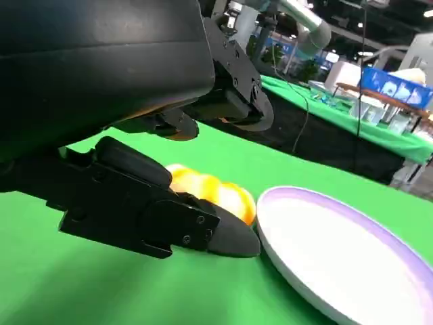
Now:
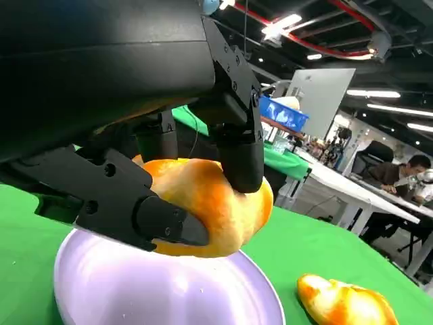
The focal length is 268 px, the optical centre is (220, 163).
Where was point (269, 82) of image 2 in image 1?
[371, 50]
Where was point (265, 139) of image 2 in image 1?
[380, 118]
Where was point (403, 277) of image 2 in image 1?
out of view
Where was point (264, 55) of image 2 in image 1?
[364, 19]
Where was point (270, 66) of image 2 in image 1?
[371, 31]
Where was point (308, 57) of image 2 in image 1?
[424, 14]
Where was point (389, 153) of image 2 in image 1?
out of view
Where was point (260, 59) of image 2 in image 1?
[360, 25]
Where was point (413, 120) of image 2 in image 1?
out of view
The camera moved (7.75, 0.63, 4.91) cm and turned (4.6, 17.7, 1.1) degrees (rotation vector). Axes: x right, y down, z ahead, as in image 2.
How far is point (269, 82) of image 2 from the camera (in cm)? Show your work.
In image 1: (371, 50)
Lens distortion: small
With the camera's turn undone = (371, 50) rotated by (-4.6, -17.7, -1.1) degrees = (271, 83)
Parallax in x = 271 − 269 = 2 px, too small to triangulate
Depth by eye ≈ 618.6 cm
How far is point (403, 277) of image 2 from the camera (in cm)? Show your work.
In image 1: out of view, so can't triangulate
Depth by eye ≈ 51.7 cm
